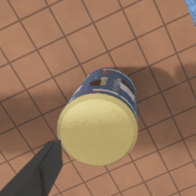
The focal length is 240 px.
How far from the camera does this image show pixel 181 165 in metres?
0.352

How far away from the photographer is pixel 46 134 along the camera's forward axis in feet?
1.183

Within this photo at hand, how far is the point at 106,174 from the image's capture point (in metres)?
0.372

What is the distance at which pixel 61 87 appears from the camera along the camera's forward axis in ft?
1.095

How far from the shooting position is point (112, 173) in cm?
37.0

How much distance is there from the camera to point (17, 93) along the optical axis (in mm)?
345

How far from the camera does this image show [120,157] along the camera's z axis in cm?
23.1

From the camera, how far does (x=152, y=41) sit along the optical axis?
29.6 centimetres

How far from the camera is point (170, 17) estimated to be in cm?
28.2
